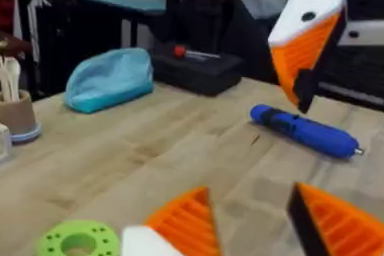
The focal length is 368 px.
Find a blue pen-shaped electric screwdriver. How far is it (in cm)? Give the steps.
Location: (304, 132)
Edges: (302, 144), (310, 119)
Span in pixels = √((310 - 302)² + (144 - 119)²) = 26 px
Physical span ≈ 4.6 cm
Depth = focal length · physical span / span in pixels = 368 · 4.6 / 26 = 65.1 cm
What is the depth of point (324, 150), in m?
0.630
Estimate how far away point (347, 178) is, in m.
0.580
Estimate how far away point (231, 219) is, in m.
0.474
